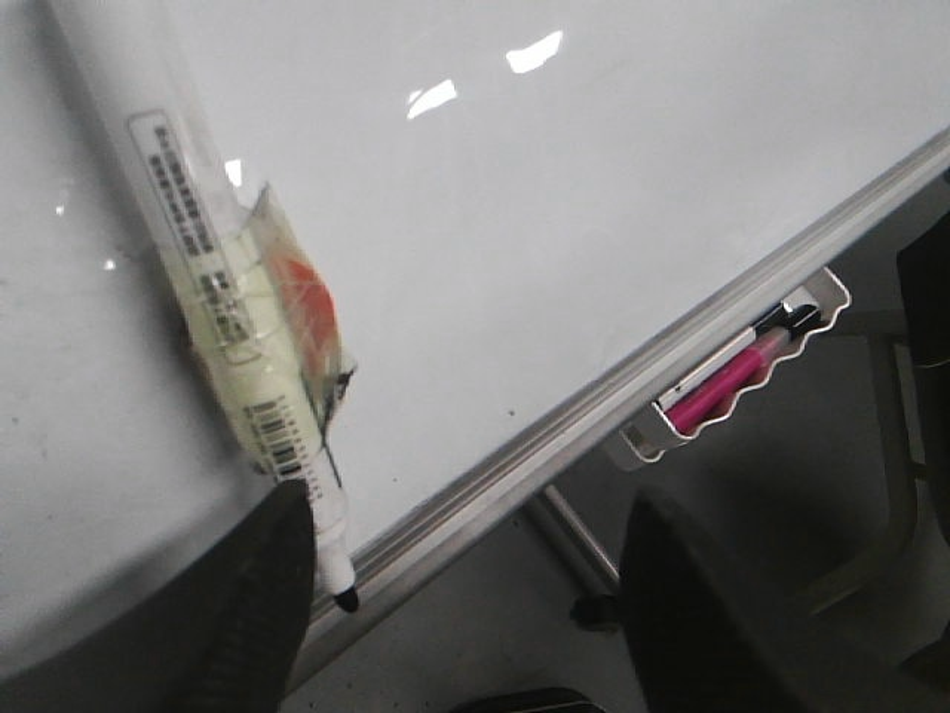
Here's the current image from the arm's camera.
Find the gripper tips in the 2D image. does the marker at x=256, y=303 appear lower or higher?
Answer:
The marker at x=256, y=303 is higher in the 2D image.
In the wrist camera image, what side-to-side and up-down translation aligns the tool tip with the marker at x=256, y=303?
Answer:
That's 0.040m to the left and 0.028m up.
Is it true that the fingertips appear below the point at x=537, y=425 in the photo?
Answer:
Yes.
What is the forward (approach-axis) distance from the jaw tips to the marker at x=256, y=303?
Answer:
Approx. 0.031m.
